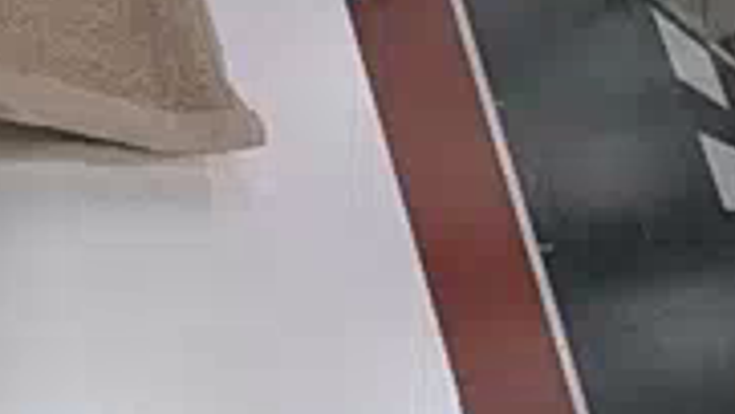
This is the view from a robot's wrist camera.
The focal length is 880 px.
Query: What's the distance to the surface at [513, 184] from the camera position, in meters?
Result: Depth: 3.019 m.
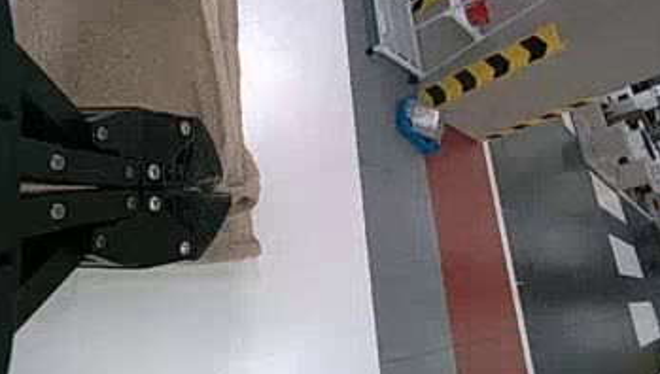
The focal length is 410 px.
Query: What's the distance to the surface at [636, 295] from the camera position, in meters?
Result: Depth: 5.465 m.
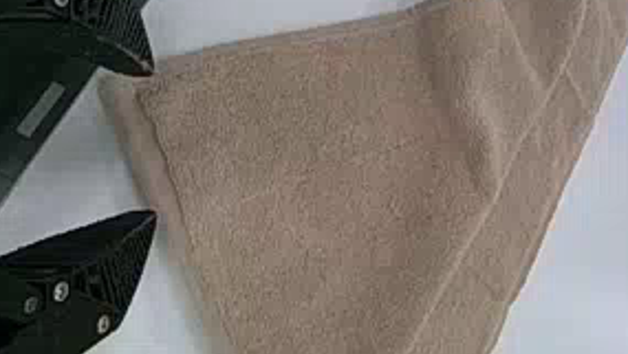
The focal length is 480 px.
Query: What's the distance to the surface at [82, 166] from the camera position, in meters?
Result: Depth: 0.212 m.
